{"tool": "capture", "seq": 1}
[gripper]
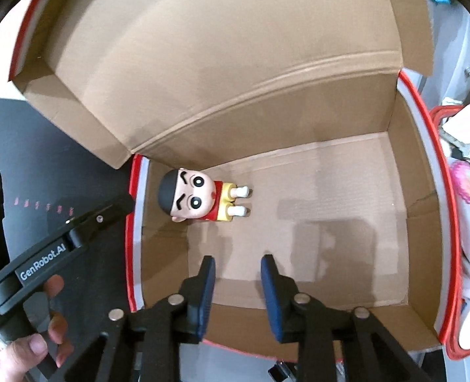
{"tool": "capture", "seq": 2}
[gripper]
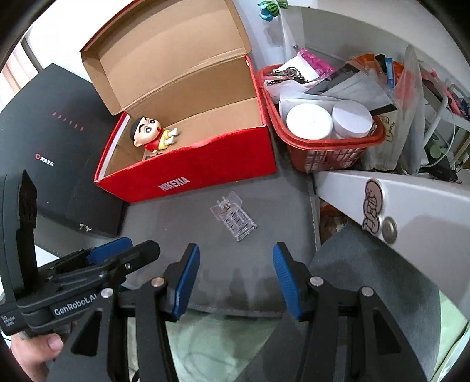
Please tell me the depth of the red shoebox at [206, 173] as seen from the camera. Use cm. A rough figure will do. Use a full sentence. In camera coordinates, the red shoebox at [206, 173] has a depth of 26 centimetres.
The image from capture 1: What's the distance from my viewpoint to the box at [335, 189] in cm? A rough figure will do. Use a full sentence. From the look of it, the box at [335, 189] is 21 centimetres from the camera.
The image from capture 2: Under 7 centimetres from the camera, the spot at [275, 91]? No
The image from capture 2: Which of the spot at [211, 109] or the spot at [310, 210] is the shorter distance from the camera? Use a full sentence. Comparing the spot at [211, 109] with the spot at [310, 210], the nearer to the camera is the spot at [310, 210].
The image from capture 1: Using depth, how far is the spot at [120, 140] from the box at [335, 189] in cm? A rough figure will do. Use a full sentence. As the crow flies, the spot at [120, 140] to the box at [335, 189] is 27 centimetres.
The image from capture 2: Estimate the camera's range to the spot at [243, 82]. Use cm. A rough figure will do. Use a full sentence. From where the picture was taken, the spot at [243, 82] is about 31 centimetres away.
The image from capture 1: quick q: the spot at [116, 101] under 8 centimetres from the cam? No
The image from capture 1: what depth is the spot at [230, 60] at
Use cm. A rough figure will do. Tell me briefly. The camera depth at the spot at [230, 60] is 13 centimetres.
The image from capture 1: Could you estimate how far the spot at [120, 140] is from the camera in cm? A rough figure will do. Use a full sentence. The camera sees the spot at [120, 140] at a depth of 23 centimetres.
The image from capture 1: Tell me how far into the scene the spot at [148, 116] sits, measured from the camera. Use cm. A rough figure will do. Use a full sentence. The spot at [148, 116] lies at roughly 19 centimetres from the camera.
